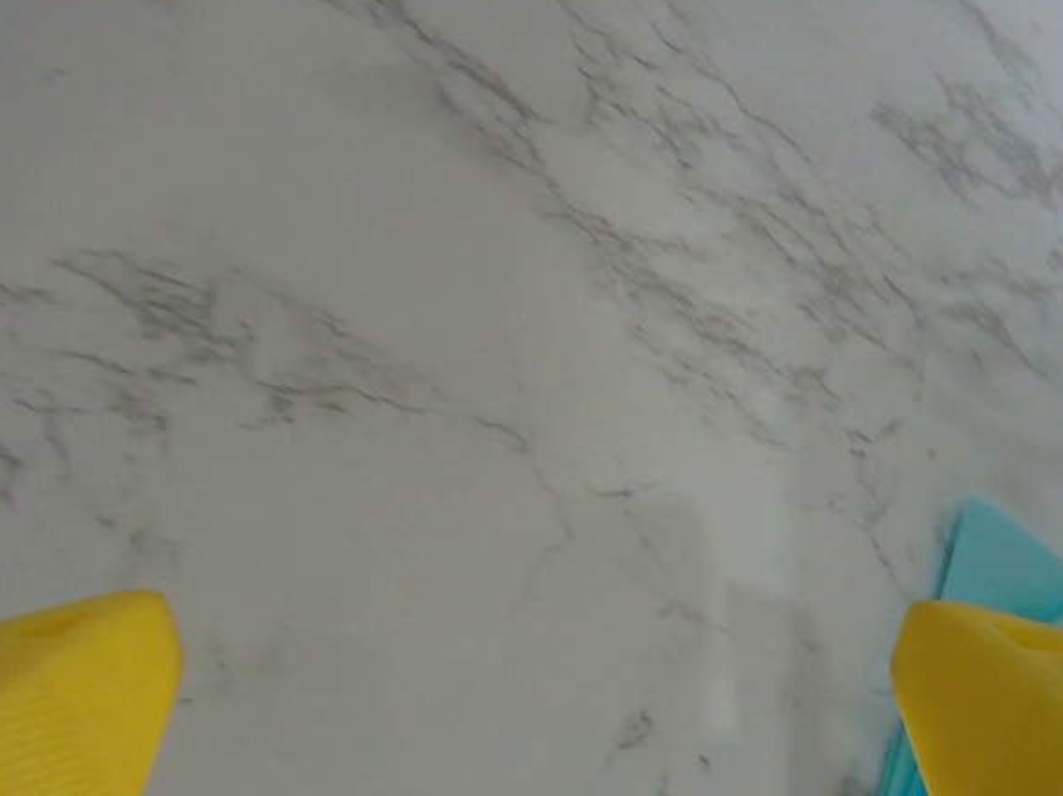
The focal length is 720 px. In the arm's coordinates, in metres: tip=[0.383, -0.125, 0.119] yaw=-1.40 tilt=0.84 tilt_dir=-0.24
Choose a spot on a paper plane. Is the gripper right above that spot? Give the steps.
Paper plane: at (1016, 563)
Where the gripper would land: (373, 606)
Gap right in the image ≈ 0.253 m
Gap up in the image ≈ 0.016 m
Image right, in the arm's axes = (cos(yaw), sin(yaw)) = (cos(-1.40), sin(-1.40)) = (0.170, -0.985)
Image up, in the arm's axes = (-sin(yaw), cos(yaw)) = (0.985, 0.170)
Move = gap right * image right + gap up * image up = 0.253 * (0.170, -0.985) + 0.016 * (0.985, 0.170) = (0.059, -0.246) m
New position = tip + move = (0.383, -0.125) + (0.059, -0.246) = (0.442, -0.371) m
Distance to move = sqrt(0.059^2 + (-0.246)^2) = 0.253 m
Lined up (within 0.02 m)? 0.253 >= 0.02, so no
